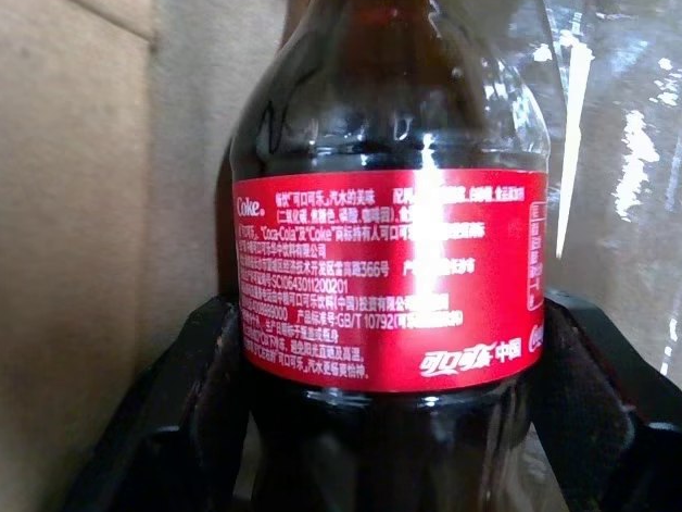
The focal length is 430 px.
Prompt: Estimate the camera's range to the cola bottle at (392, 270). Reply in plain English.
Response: Somewhere near 2.4 inches.

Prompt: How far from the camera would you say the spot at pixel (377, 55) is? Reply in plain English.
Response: Around 2.6 inches.

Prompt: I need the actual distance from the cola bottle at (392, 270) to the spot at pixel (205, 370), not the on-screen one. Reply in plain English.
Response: Straight line: 1.3 inches.

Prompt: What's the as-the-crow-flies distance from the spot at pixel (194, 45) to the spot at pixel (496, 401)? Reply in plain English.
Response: It's about 3.2 inches.

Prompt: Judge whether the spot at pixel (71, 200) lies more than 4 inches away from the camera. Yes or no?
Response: No.

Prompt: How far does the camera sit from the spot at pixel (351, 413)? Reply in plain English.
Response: It's 2.5 inches away.

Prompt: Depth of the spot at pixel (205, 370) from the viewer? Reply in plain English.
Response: Depth: 2.6 inches.

